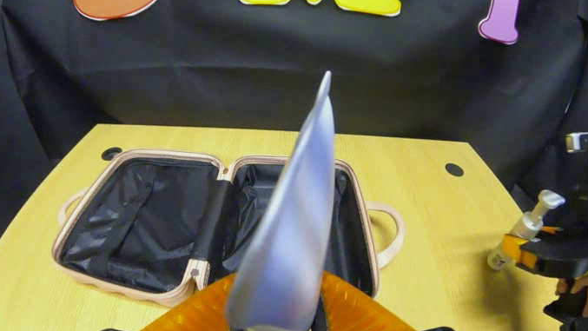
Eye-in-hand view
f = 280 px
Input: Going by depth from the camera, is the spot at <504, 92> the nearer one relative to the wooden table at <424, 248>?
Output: no
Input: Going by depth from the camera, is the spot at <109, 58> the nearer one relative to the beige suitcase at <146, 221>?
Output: no
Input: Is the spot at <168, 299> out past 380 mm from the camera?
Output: no
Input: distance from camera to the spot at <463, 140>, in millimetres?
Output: 716
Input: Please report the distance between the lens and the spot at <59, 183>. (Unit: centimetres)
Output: 40.9
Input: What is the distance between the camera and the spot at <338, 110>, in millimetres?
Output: 646
